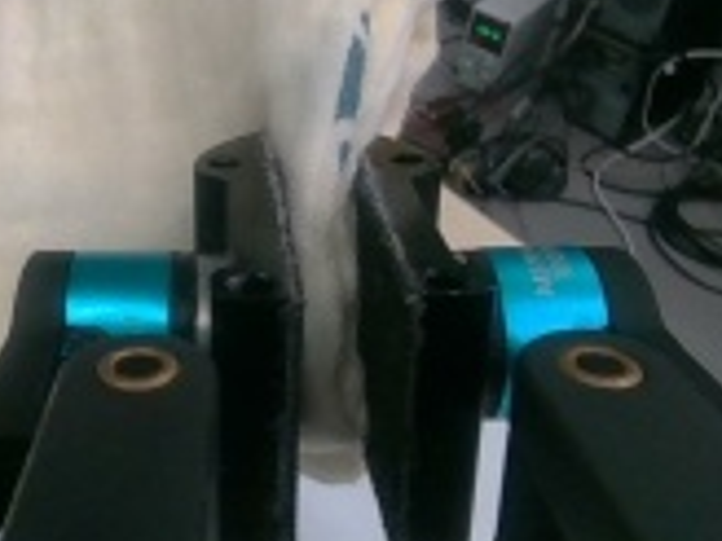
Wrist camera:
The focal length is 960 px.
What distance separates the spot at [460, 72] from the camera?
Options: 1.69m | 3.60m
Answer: 1.69m
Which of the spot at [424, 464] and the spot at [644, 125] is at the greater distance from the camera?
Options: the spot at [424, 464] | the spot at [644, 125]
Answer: the spot at [644, 125]
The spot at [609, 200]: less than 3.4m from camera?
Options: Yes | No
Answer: Yes
